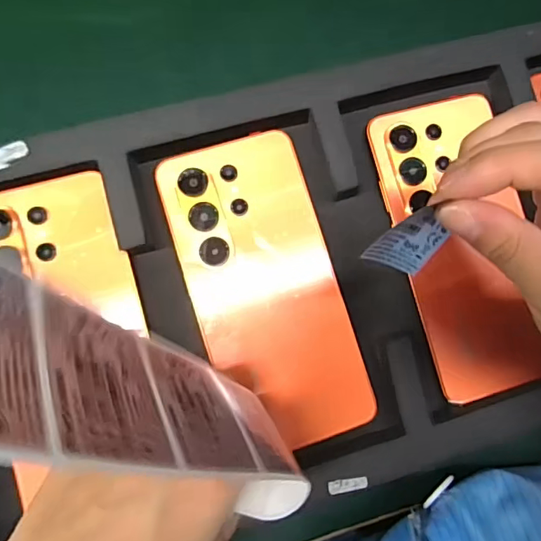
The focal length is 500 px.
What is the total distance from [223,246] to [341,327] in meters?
0.079

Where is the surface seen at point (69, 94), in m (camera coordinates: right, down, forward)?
(-0.114, -0.102, 0.302)

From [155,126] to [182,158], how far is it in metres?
0.021

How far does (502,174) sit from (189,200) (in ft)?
0.579

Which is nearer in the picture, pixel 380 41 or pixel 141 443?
pixel 141 443

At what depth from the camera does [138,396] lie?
12.5 centimetres

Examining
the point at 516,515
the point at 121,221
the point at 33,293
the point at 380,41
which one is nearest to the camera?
the point at 33,293

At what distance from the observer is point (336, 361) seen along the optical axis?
0.275 meters

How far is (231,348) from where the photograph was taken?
0.276 meters

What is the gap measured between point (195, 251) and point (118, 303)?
48mm

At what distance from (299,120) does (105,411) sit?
0.209 meters

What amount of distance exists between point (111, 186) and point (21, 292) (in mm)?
172

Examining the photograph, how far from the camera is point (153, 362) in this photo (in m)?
0.143

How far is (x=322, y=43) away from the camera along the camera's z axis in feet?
1.000

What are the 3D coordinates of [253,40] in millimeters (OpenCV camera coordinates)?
(-10, -144, 309)

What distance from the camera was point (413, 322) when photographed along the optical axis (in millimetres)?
275

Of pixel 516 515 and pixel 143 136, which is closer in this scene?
pixel 516 515

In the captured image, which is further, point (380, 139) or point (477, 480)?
point (380, 139)

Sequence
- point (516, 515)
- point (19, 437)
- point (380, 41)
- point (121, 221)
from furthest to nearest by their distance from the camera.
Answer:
point (380, 41), point (121, 221), point (516, 515), point (19, 437)

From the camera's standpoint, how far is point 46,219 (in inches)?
11.16

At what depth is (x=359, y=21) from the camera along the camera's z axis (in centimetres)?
30.9

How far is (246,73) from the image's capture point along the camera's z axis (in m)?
0.304

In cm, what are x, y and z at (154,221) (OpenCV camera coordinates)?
(-6.2, -2.8, 28.4)
